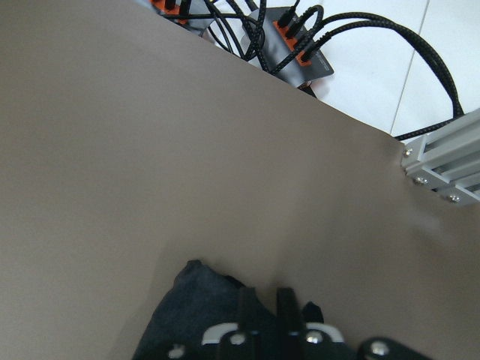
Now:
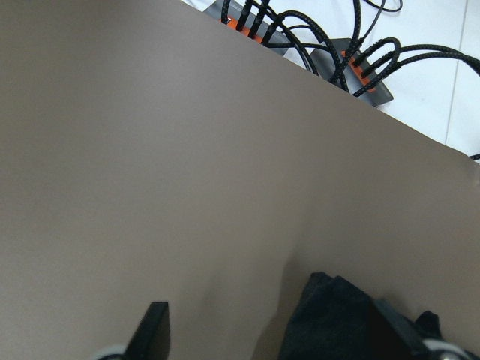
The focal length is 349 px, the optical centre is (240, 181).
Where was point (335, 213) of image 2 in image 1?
[225, 197]
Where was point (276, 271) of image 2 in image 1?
[148, 259]
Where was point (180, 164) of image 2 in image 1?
[51, 147]
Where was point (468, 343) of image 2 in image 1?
[362, 334]
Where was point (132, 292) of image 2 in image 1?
out of view
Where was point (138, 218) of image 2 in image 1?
out of view
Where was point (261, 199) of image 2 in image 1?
[140, 183]
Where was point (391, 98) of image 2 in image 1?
[331, 72]
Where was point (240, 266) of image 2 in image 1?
[107, 253]
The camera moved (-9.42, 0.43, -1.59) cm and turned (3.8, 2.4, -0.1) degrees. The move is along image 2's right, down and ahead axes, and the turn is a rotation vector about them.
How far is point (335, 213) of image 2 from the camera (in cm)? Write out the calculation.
Match in image 1: (225, 197)
Lens distortion: small
Without the rotation = (225, 197) rotated by (-3.8, -2.4, 0.1) degrees = (210, 220)
Shift in x = 210 - 335 = -125 px
Pixels from centre = 210 - 240 = -30 px
Depth = (focal length * move right - pixels from centre * move ahead) / shift = (349 * (-9.42) - (-30) * (-1.59)) / (-125) = (-3287.58 - 47.7) / (-125) = -3335.28 / (-125) = 26.7 cm
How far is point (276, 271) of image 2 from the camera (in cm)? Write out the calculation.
Match in image 1: (148, 259)
Lens distortion: small
Without the rotation = (148, 259) rotated by (-3.8, -2.4, 0.1) degrees = (130, 285)
Shift in x = 130 - 276 = -146 px
Pixels from centre = 130 - 240 = -110 px
Depth = (focal length * move right - pixels from centre * move ahead) / shift = (349 * (-9.42) - (-110) * (-1.59)) / (-146) = (-3287.58 - 174.9) / (-146) = -3462.48 / (-146) = 23.7 cm
